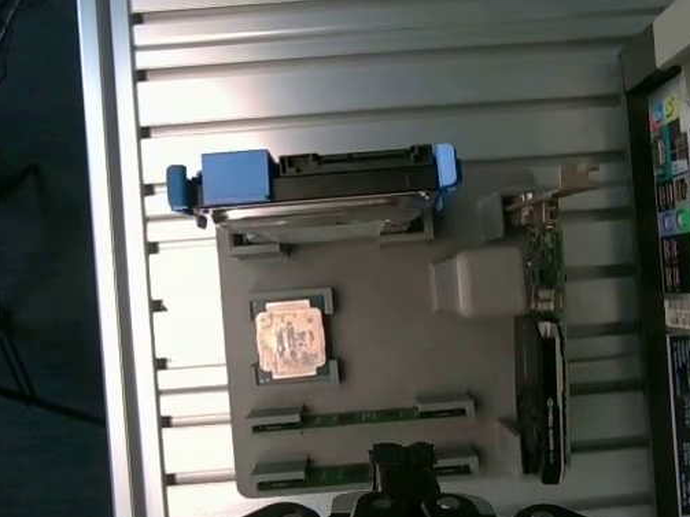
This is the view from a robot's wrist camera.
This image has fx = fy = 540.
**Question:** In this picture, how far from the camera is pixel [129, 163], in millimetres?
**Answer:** Close to 380 millimetres.

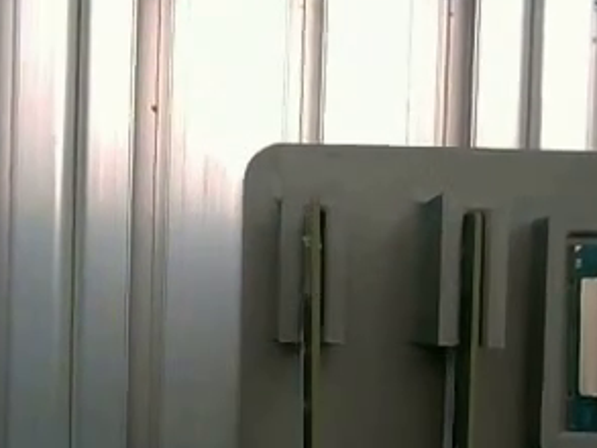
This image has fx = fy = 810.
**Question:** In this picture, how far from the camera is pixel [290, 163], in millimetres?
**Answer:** Close to 209 millimetres.

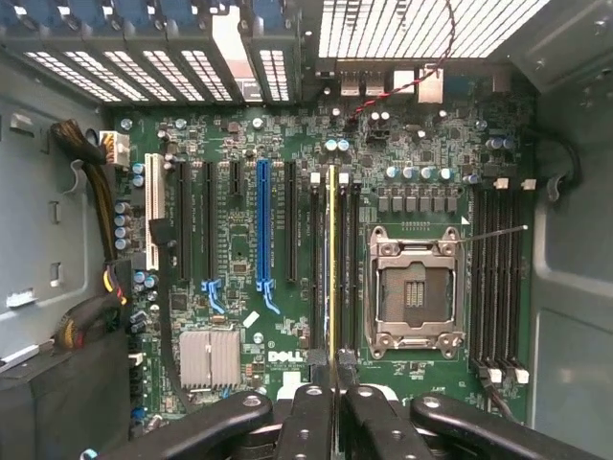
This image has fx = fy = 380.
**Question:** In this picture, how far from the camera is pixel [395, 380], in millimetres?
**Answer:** Close to 295 millimetres.

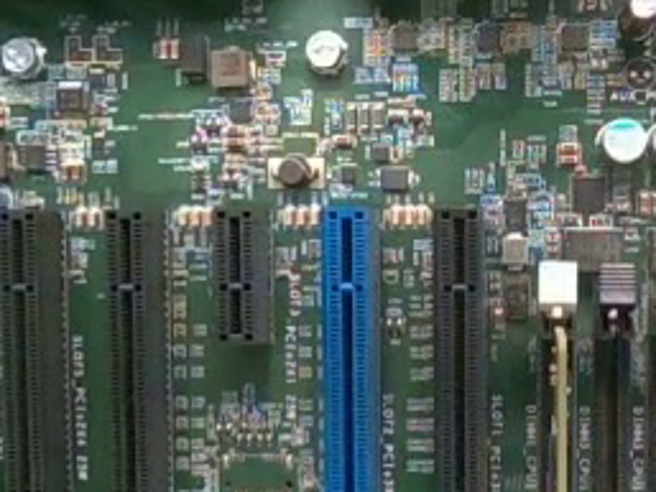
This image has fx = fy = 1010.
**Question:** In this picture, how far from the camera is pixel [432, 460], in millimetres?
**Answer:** Close to 190 millimetres.

